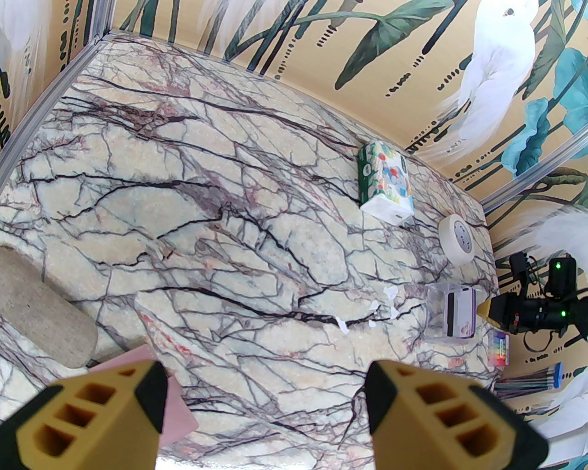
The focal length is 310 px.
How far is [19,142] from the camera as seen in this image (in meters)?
0.308

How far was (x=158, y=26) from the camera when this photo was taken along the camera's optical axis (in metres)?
0.484

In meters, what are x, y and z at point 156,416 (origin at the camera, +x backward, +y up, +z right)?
(-0.079, -0.061, -0.035)

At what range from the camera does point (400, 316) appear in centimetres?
45.3

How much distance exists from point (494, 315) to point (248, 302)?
1.393 feet

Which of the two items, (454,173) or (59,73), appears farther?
(454,173)

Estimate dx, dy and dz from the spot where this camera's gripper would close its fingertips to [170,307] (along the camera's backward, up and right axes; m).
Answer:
(-0.224, -0.042, -0.100)

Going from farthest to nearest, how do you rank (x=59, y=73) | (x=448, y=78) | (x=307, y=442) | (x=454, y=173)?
(x=454, y=173) → (x=448, y=78) → (x=59, y=73) → (x=307, y=442)

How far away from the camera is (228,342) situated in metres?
0.327

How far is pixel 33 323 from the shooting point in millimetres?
211

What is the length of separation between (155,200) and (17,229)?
184mm

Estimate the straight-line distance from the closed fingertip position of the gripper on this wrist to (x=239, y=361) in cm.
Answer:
25.5

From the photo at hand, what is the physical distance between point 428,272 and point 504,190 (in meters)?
0.548

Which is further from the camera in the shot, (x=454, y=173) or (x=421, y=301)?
(x=454, y=173)

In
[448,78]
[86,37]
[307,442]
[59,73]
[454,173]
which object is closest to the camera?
[307,442]

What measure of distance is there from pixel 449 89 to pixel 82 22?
77.0 centimetres

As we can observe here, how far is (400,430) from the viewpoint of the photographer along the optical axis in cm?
6.0

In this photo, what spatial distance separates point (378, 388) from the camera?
7.9 cm

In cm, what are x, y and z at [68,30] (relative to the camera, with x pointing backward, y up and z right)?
(-36.1, 34.9, -35.2)

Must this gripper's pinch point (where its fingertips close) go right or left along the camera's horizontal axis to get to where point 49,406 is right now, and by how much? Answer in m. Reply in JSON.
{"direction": "left", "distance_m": 0.050}

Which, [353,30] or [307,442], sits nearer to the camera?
[307,442]

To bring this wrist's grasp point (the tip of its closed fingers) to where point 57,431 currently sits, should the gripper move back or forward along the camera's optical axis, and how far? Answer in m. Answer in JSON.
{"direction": "back", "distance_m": 0.048}

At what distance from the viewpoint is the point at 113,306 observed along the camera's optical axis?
0.942 ft

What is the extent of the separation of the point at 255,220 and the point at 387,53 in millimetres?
425

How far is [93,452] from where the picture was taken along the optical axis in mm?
41

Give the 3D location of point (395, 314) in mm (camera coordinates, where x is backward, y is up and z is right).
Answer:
(-450, -143, 210)

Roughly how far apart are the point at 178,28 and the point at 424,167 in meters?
0.659
